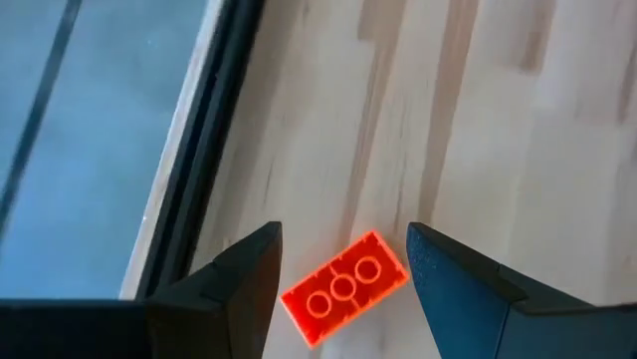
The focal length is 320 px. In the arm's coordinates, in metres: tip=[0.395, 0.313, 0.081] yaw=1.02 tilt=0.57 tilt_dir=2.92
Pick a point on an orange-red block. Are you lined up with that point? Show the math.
Orange-red block: at (363, 273)
Where the gripper would land: (364, 240)
Error right in the image ≈ -0.001 m
Error up in the image ≈ -0.017 m
Image right, in the arm's axes = (cos(yaw), sin(yaw)) = (cos(1.02), sin(1.02)) = (0.523, 0.852)
Image up, in the arm's axes = (-sin(yaw), cos(yaw)) = (-0.852, 0.523)
Move = error right × image right + error up × image up = -0.001 × (0.523, 0.852) + (-0.017) × (-0.852, 0.523) = (0.014, -0.010) m
Target = tip + move = (0.395, 0.313) + (0.014, -0.010) = (0.409, 0.303) m
Distance to move = √(0.014² + (-0.010)²) = 0.017 m
Lined up (within 0.02 m)? 0.017 < 0.02, so yes
